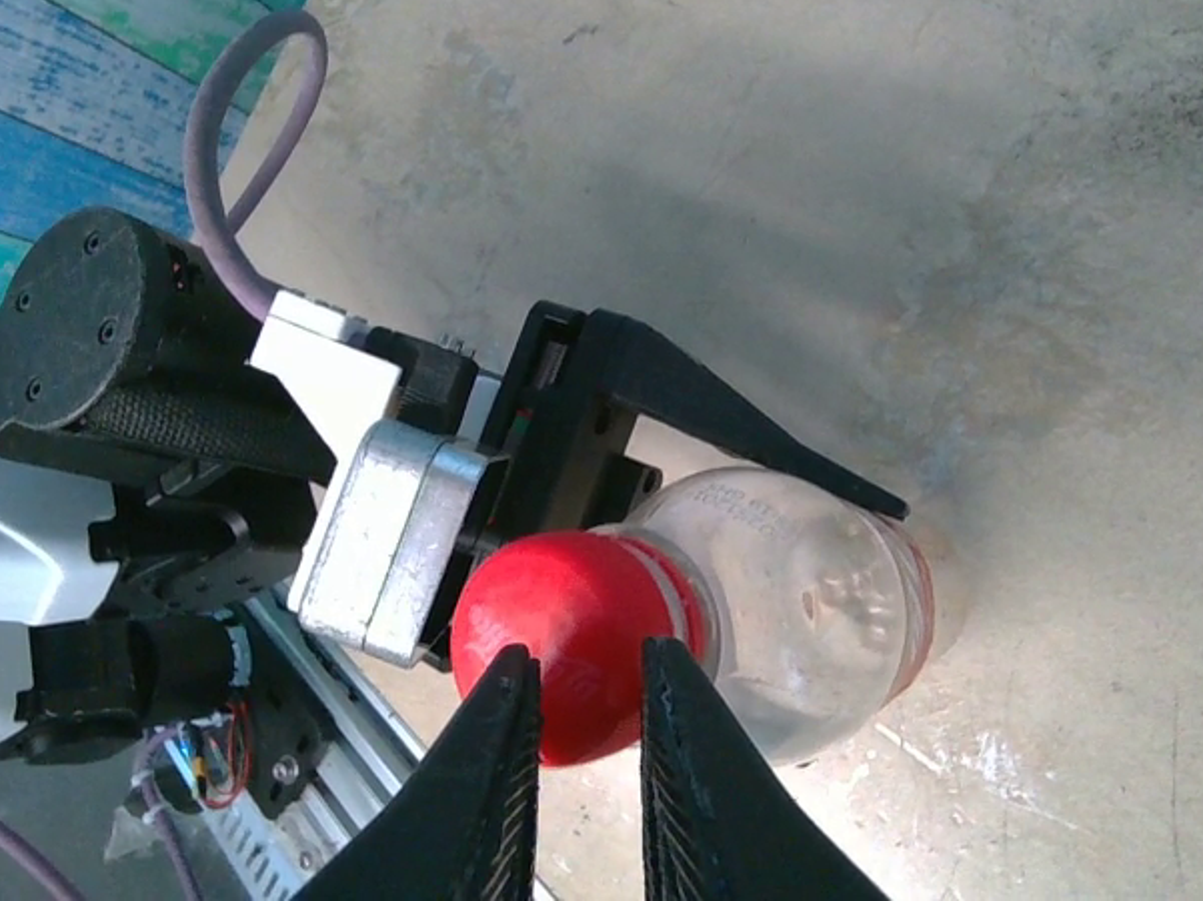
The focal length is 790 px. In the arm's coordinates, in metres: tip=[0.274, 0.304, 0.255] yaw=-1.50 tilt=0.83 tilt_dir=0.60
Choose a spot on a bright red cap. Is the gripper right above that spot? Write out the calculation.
Bright red cap: at (561, 629)
Spot straight below the gripper: (598, 681)
Offset right in the picture ≈ -0.005 m
Offset up in the picture ≈ 0.006 m
Picture right, in the arm's axes = (cos(yaw), sin(yaw)) = (cos(-1.50), sin(-1.50)) = (0.071, -0.997)
Picture up, in the arm's axes = (-sin(yaw), cos(yaw)) = (0.997, 0.071)
Move = offset right × picture right + offset up × picture up = -0.005 × (0.071, -0.997) + 0.006 × (0.997, 0.071) = (0.006, 0.005) m
Target = tip + move = (0.274, 0.304) + (0.006, 0.005) = (0.280, 0.309) m
Distance to move = √(0.006² + 0.005²) = 0.008 m
Lined up (within 0.02 m)? 0.008 < 0.02, so yes
